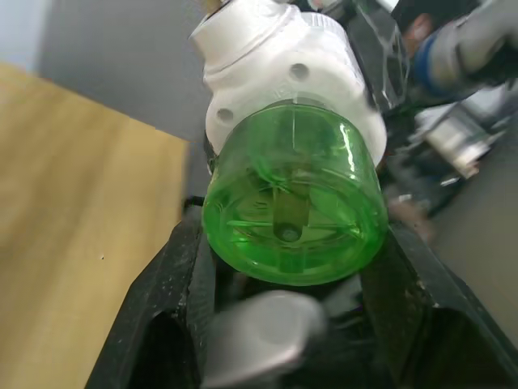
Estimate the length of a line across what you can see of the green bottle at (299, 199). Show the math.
Physical size ≈ 4.5 cm
Edges: (275, 282), (326, 110)
Size in the image = √((326 - 275)² + (282 - 110)²) = 179 px
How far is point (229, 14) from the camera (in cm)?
9.2
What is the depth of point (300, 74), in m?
0.090
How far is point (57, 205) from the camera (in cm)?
32.1
